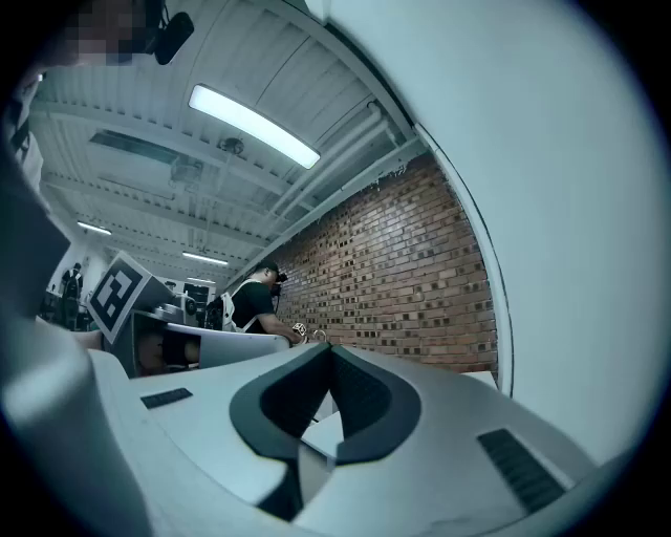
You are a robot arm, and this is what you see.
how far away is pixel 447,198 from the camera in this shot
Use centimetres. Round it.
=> Estimated at 98 cm.
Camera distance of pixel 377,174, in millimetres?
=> Roughly 1488 mm from the viewpoint.
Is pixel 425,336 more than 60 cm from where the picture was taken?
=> yes
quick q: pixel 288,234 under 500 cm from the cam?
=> yes
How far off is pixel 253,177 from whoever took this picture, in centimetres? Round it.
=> About 155 cm from the camera.
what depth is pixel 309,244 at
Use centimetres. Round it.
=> Roughly 206 cm.
